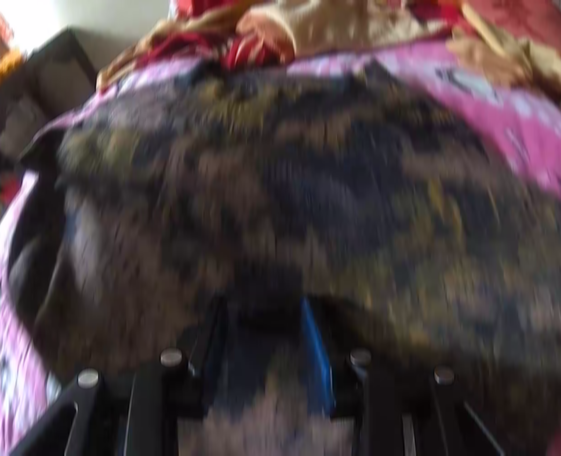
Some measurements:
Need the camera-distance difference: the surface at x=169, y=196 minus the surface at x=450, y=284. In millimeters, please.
68 mm
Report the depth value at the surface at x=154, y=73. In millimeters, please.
266 mm
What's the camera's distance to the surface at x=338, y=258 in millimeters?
117 mm
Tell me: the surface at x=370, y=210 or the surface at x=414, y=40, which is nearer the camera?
the surface at x=370, y=210
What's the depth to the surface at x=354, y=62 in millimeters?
200 mm
